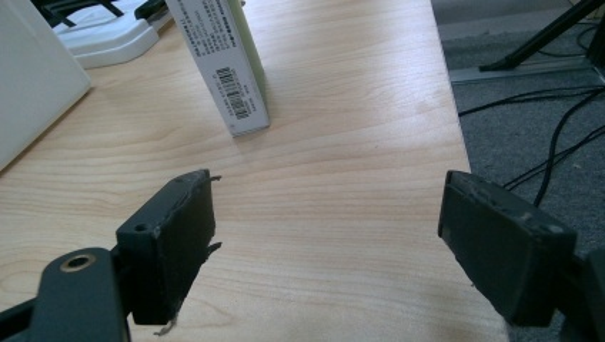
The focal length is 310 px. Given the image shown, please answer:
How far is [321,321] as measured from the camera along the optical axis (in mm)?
119

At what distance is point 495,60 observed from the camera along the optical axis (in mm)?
1239

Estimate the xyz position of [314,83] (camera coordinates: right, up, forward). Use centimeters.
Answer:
(1.0, 6.7, 23.7)

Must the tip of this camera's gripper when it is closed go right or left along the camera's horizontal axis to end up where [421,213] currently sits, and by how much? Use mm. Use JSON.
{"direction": "right", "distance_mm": 45}

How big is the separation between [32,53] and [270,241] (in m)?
0.298

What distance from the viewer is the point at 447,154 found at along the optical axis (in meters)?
0.159

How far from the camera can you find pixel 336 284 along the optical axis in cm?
12.7

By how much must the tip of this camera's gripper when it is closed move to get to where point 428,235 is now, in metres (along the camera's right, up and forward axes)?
(0.045, -0.021, 0.019)

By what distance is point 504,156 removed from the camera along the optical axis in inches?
36.19

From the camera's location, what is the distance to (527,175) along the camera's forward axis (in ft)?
2.799

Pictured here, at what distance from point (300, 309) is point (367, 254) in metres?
0.036

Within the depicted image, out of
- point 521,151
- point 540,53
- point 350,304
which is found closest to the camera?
point 350,304

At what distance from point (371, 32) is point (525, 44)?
1.161 meters

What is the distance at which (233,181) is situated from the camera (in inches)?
7.26

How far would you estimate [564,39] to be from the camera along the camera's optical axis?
3.961ft

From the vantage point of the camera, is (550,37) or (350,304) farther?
(550,37)

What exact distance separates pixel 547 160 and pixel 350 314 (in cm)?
101.6

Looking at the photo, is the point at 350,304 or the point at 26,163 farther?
the point at 26,163

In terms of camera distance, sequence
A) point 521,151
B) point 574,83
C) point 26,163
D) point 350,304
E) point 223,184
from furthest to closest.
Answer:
point 574,83 > point 521,151 > point 26,163 > point 223,184 > point 350,304

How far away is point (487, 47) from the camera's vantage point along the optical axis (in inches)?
51.70

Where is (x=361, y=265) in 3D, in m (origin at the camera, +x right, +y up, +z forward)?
(0.025, -0.040, 0.130)

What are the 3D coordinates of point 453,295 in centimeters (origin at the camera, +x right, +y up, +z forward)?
(5.6, -4.6, 11.4)

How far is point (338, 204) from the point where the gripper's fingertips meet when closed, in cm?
4.4

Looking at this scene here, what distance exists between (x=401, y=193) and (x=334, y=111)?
8.0 cm

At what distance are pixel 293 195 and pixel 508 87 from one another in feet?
4.097

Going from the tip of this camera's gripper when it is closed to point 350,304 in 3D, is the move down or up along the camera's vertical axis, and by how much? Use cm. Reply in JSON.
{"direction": "down", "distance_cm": 4.6}

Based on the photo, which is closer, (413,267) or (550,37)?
(413,267)
